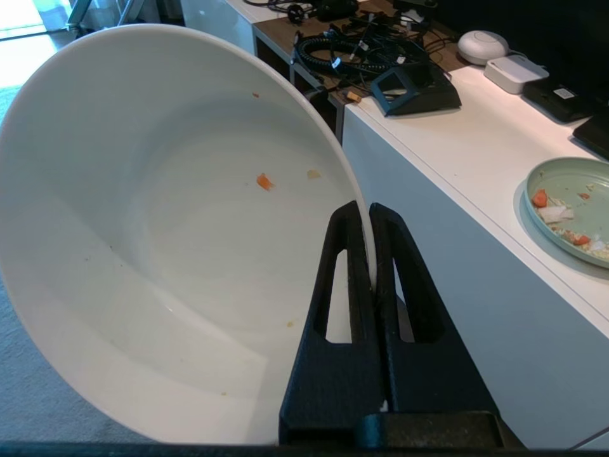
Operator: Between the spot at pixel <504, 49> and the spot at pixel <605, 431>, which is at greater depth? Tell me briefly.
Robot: That's the spot at pixel <504, 49>.
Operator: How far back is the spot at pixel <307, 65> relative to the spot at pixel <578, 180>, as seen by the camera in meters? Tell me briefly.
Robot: Close to 0.220 m.
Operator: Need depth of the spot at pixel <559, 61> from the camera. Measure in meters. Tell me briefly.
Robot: It's about 0.749 m away.
